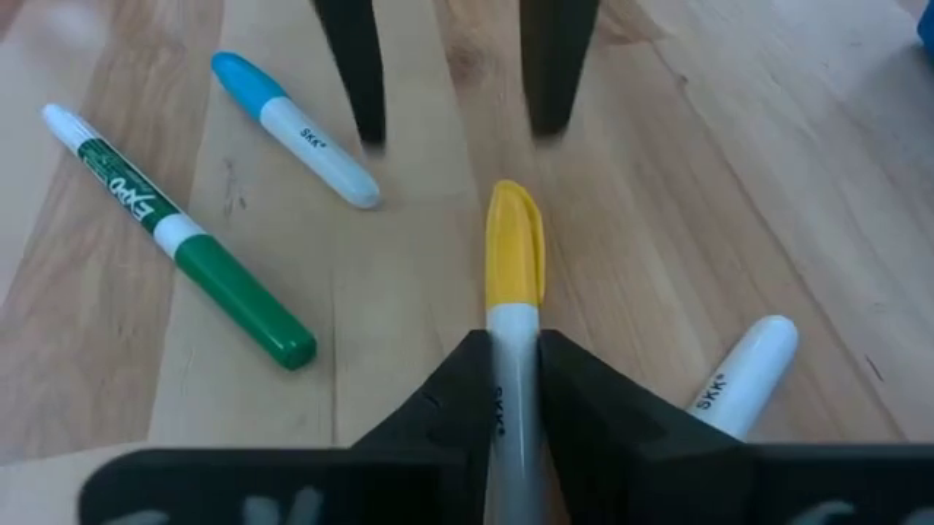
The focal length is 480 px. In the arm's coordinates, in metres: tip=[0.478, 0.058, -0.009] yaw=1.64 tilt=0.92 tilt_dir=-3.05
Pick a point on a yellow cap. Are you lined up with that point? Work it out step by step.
Yellow cap: at (514, 239)
Spot straight below the gripper: (515, 346)
Offset right in the picture: about 0.001 m
Offset up in the picture: about 0.025 m
Picture right, in the arm's axes = (cos(yaw), sin(yaw)) = (cos(1.64), sin(1.64)) = (-0.069, 0.998)
Picture up, in the arm's axes = (-sin(yaw), cos(yaw)) = (-0.998, -0.069)
Move = offset right * picture right + offset up * picture up = 0.001 * (-0.069, 0.998) + 0.025 * (-0.998, -0.069) = (-0.025, -0.001) m
Goal = tip + move = (0.478, 0.058) + (-0.025, -0.001) = (0.453, 0.057) m
Distance to move = sqrt((-0.025)^2 + (-0.001)^2) = 0.025 m
Lined up (within 0.02 m)? 0.025 >= 0.02, so no
